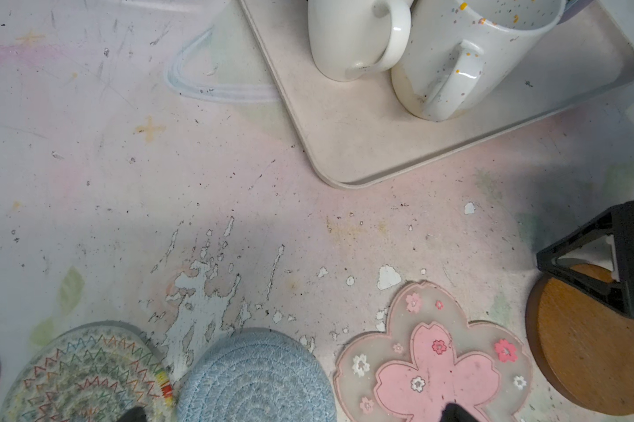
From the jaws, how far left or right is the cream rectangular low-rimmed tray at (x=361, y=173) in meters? 0.063 m to the right to line up with the cream rectangular low-rimmed tray at (x=361, y=173).
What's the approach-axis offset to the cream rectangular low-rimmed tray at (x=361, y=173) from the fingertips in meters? Still 0.197 m.
